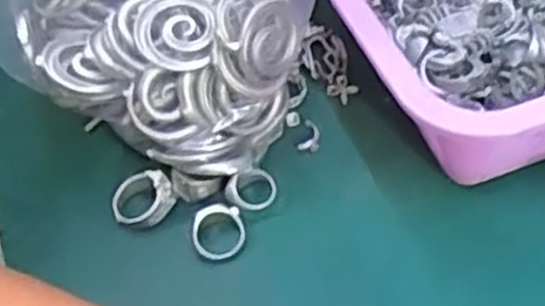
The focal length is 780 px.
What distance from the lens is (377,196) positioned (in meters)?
0.387

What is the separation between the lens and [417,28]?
0.404 meters

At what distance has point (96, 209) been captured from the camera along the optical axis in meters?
0.394

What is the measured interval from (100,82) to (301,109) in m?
0.104

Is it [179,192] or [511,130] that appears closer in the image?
[511,130]

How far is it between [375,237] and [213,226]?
7.5 centimetres

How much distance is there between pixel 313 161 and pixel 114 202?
0.096 m

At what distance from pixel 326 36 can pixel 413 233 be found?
0.402 feet

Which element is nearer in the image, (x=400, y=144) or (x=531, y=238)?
(x=531, y=238)

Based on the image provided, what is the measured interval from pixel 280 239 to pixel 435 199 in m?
0.079

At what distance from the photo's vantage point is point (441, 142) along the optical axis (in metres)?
0.318

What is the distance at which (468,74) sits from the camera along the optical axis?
38.2cm

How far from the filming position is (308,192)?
388mm

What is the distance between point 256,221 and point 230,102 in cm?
5.7

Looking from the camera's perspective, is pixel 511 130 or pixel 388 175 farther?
pixel 388 175

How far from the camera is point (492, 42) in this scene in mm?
403

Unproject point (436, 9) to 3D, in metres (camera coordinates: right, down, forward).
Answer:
(0.089, -0.078, 0.419)

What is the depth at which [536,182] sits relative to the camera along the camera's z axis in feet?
1.243

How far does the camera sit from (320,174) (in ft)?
1.300

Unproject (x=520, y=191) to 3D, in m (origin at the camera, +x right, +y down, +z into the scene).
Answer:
(0.123, 0.020, 0.377)

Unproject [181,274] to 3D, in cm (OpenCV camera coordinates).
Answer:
(-4.0, 5.5, 37.4)

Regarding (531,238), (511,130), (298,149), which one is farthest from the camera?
(298,149)

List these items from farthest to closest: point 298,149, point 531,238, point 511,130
point 298,149 > point 531,238 > point 511,130
